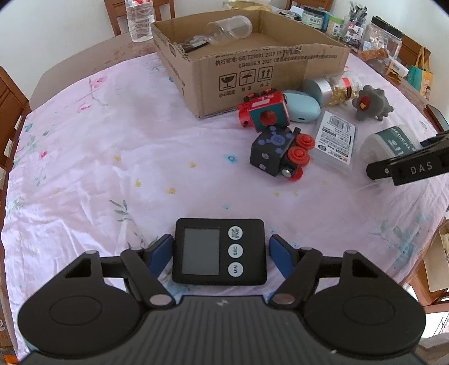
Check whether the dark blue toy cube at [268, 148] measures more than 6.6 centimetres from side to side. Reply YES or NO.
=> NO.
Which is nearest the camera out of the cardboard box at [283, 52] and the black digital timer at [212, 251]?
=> The black digital timer.
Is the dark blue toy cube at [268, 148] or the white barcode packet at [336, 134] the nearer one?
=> The dark blue toy cube.
